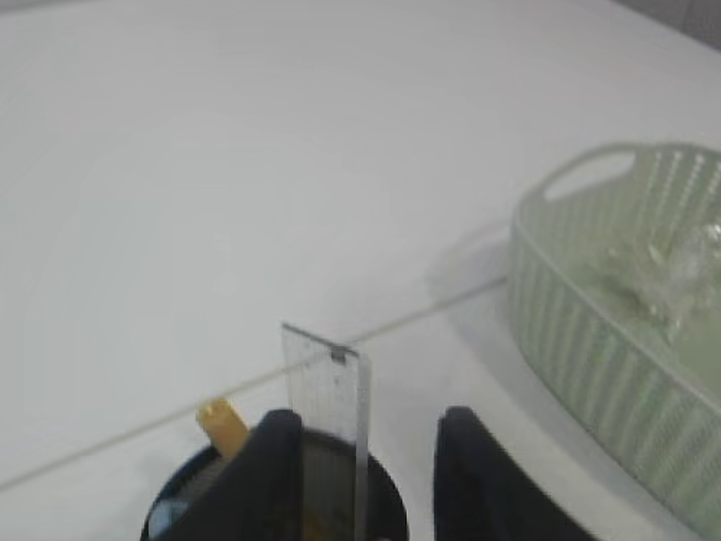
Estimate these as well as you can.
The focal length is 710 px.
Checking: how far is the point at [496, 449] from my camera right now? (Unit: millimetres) 101 millimetres
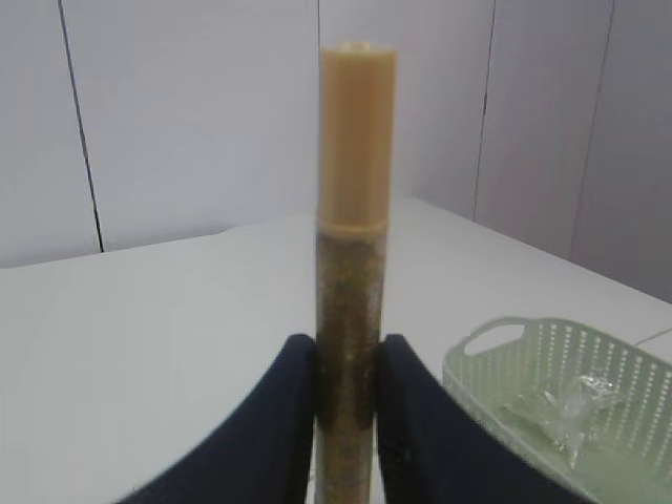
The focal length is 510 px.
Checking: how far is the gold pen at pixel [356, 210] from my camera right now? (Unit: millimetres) 93 millimetres
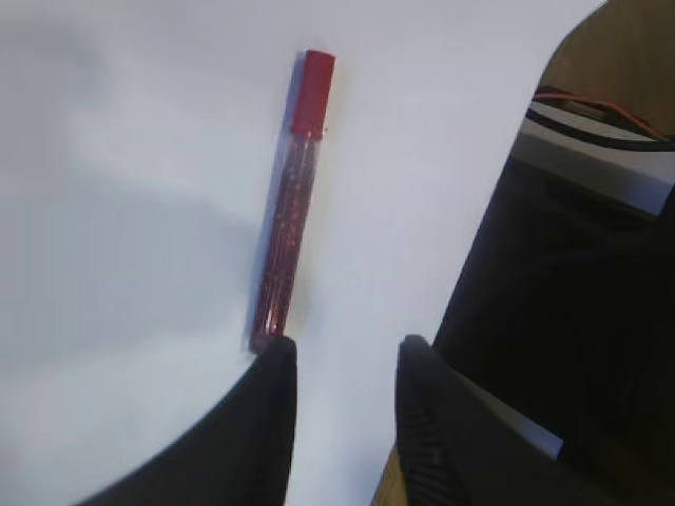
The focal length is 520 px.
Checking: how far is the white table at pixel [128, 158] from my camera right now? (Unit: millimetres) 202 millimetres
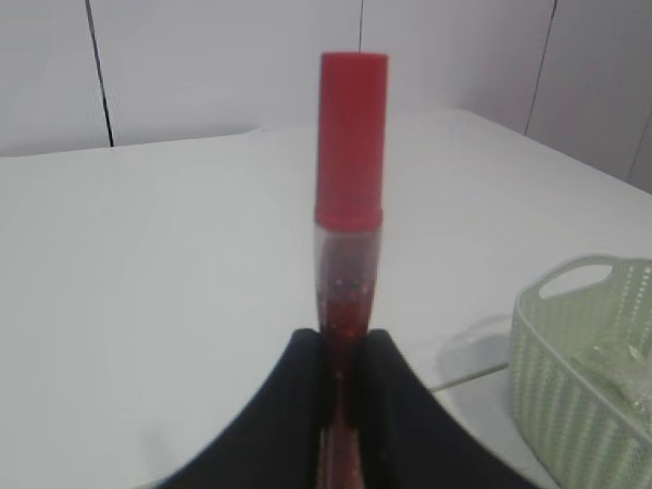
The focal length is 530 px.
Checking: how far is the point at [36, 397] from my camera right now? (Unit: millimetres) 377 millimetres
